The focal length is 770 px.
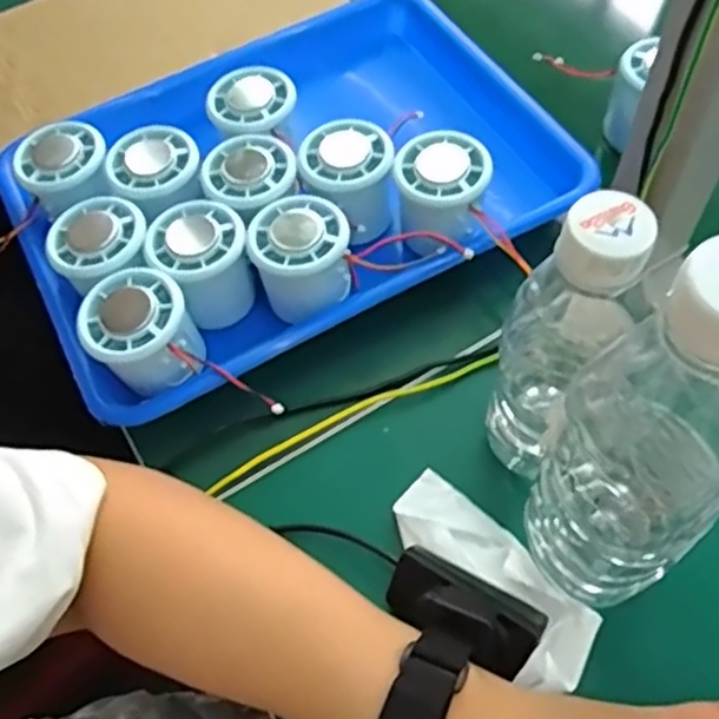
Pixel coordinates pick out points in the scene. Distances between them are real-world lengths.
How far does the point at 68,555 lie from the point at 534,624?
20.1 cm

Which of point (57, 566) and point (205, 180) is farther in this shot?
point (205, 180)

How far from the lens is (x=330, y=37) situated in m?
0.58

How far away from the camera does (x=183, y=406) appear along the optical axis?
0.41 metres

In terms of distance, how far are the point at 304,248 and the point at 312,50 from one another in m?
0.24

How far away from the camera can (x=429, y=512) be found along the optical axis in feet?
1.29

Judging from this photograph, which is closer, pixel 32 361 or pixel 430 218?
pixel 430 218

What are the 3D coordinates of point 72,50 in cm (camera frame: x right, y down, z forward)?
(-26.1, -28.2, 69.9)

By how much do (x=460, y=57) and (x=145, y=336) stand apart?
37.3cm

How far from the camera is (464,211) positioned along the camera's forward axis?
448 millimetres

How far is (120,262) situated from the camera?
1.392ft

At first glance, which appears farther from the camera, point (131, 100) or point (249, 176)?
point (131, 100)

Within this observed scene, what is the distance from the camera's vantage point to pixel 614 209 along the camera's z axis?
271 millimetres

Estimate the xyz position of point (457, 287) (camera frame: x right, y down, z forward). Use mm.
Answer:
(58, -43, 452)

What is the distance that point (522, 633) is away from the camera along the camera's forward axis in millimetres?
335

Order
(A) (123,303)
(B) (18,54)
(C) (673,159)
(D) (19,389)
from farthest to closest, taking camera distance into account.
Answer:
1. (D) (19,389)
2. (B) (18,54)
3. (A) (123,303)
4. (C) (673,159)

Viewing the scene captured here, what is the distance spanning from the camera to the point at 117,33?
0.71 metres

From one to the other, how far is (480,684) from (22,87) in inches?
25.59

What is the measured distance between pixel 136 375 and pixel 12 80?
0.43 m

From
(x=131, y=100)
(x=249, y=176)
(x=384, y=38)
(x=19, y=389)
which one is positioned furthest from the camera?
(x=19, y=389)

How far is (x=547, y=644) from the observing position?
1.152 feet

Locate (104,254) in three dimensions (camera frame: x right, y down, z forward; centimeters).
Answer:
(-14.1, -5.8, 42.6)

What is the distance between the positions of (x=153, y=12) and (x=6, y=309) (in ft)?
1.02
